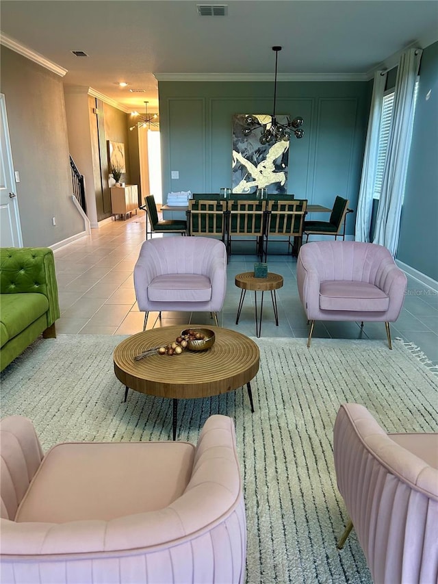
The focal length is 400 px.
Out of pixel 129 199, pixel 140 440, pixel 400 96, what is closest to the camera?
pixel 140 440

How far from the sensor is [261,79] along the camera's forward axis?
686 cm

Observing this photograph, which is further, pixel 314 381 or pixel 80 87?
pixel 80 87

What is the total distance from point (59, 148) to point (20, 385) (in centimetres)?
519

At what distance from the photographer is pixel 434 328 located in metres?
3.39

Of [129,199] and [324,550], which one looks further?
[129,199]

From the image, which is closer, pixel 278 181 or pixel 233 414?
pixel 233 414

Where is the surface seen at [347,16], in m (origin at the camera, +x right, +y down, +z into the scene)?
(1.31, -2.82, 4.05)

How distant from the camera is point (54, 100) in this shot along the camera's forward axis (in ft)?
20.5

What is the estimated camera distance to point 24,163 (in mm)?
5367

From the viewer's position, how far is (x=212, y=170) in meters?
7.31

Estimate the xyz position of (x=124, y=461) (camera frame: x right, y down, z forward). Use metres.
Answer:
(-0.29, 0.52, 1.23)

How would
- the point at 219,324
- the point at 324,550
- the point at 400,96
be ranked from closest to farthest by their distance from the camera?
the point at 324,550, the point at 219,324, the point at 400,96

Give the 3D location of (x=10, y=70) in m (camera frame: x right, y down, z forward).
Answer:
(-2.61, -2.77, 4.96)

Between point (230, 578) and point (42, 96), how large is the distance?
6663mm

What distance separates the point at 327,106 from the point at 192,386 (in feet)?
21.8

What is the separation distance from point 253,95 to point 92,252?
3.91 metres

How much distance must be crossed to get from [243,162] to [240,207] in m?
2.07

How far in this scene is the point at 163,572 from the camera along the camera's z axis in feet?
2.24

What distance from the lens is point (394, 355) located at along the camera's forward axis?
113 inches

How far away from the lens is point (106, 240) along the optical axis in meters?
7.25

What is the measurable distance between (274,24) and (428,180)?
244 centimetres

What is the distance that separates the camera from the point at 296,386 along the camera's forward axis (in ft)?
8.09
